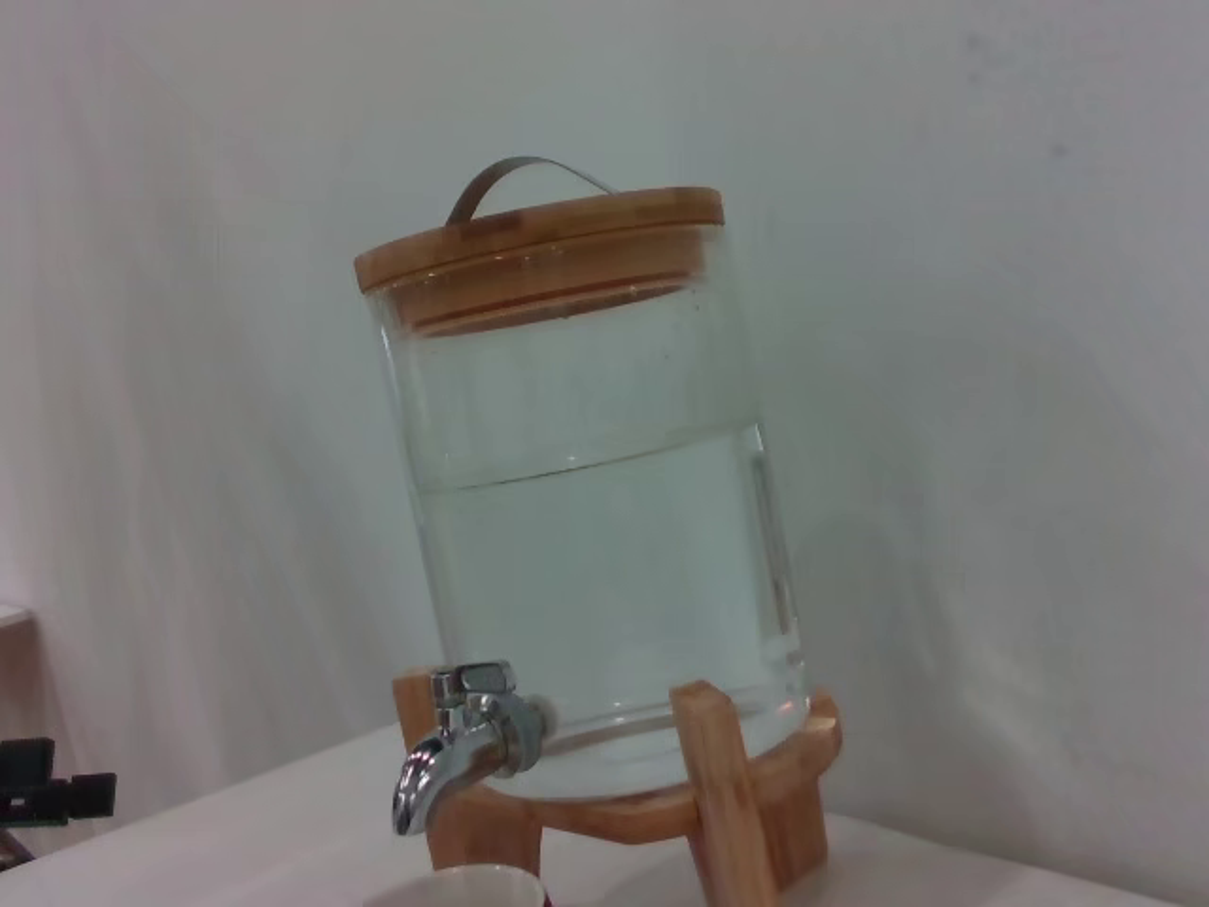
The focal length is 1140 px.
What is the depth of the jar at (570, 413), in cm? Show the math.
Physical size ≈ 21.8 cm
Edge pixels: (533, 209), (639, 791)
Size in the image = √((639 - 533)² + (791 - 209)²) = 592 px
Distance = focal length × physical size / size in the image = 1140 × 21.8 / 592 = 42.0 cm
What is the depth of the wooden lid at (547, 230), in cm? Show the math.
Physical size ≈ 14.0 cm
Edge pixels: (356, 267), (720, 198)
Size in the image = √((720 - 356)² + (267 - 198)²) = 370 px
Distance = focal length × physical size / size in the image = 1140 × 14.0 / 370 = 43.1 cm
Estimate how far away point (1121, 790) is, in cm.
49.0
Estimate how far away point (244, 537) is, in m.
1.206
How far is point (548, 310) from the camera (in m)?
0.408
